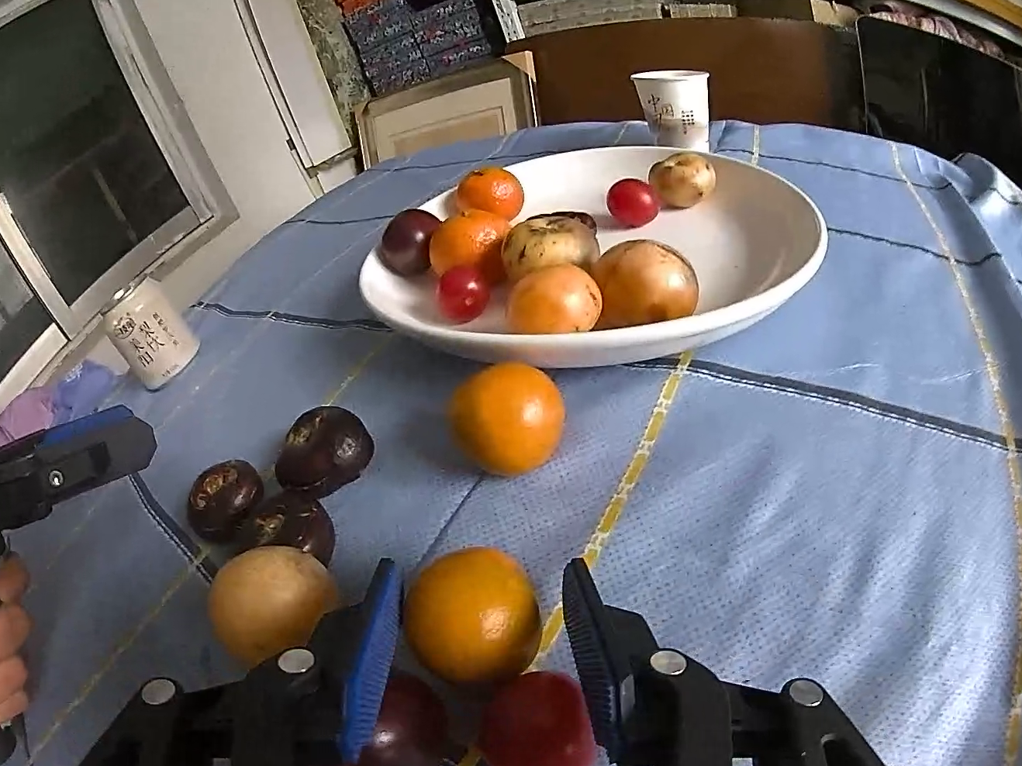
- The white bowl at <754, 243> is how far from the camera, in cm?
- roughly 21 centimeters
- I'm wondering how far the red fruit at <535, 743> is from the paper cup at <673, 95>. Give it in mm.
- roughly 452 millimeters
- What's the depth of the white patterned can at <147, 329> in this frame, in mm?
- roughly 306 millimeters
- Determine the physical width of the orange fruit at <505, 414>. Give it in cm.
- roughly 4 centimeters
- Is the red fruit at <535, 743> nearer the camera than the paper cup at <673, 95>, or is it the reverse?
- the red fruit
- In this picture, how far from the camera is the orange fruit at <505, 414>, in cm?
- roughly 15 centimeters
